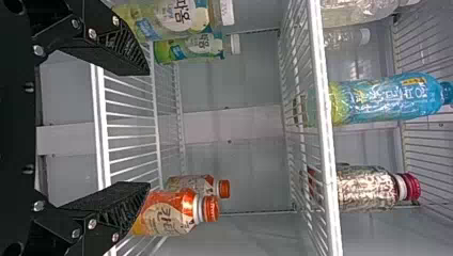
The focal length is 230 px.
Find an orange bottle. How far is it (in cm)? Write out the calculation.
Position in the image: (175, 210)
Opposite edges: (175, 192), (175, 235)
Span in the image = 235 - 192 = 43 px
Physical span ~ 6.0 cm
Depth = focal length * physical span / span in the image = 230 * 6.0 / 43 = 32.1 cm
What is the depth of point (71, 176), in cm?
68.4
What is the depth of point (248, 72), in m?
0.619
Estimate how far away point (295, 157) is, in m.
0.544
